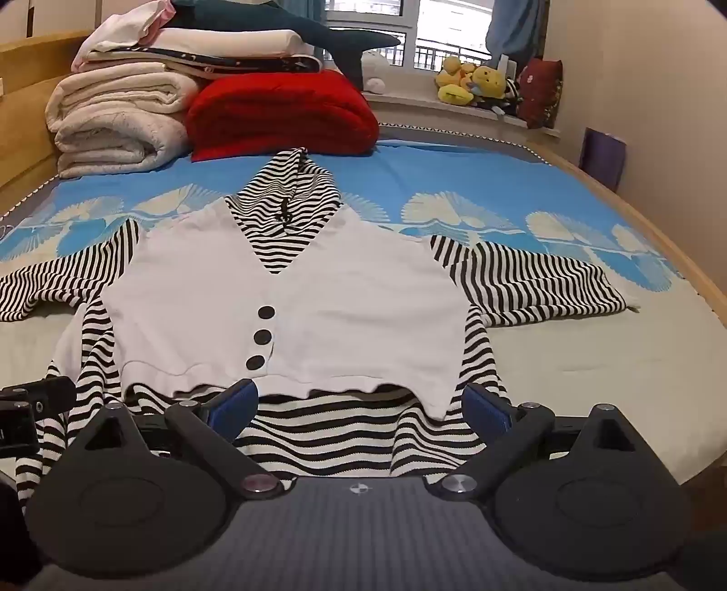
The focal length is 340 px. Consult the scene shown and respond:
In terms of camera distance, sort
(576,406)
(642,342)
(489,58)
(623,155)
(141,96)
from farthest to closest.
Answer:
(489,58), (623,155), (141,96), (642,342), (576,406)

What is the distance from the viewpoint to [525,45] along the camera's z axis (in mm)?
1382

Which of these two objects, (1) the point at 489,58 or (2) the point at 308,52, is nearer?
(2) the point at 308,52

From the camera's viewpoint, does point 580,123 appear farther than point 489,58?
No

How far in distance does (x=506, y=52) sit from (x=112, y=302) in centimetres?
211.2

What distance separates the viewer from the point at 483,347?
1.087 feet

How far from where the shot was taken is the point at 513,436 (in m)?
0.071

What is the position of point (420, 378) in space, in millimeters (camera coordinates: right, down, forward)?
(55, 71, 317)

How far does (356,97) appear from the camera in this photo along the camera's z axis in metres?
0.856

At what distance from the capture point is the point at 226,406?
0.101m

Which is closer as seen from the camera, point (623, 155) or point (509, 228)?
point (509, 228)

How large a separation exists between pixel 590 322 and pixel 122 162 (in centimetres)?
123.7

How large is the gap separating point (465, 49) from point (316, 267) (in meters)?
2.173

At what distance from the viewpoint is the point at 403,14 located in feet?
5.145

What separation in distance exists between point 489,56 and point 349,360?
86.98 inches

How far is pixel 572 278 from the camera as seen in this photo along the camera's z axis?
48.0 centimetres

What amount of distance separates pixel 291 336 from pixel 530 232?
539 millimetres

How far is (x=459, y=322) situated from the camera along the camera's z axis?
1.241ft

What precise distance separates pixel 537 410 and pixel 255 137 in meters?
0.997

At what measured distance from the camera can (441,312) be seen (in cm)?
39.6

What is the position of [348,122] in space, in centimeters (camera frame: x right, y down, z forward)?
(-3.8, -50.7, 85.3)

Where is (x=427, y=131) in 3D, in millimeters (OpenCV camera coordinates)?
(272, -725, 1276)

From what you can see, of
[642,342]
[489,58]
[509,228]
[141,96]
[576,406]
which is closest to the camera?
[576,406]
